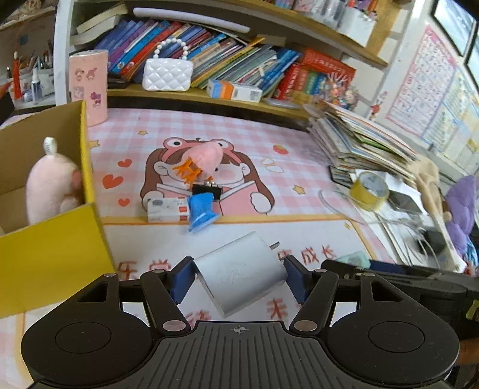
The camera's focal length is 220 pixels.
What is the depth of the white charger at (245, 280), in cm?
13.4
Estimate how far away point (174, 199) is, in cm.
28.1
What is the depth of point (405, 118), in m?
1.005
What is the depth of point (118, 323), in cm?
5.6
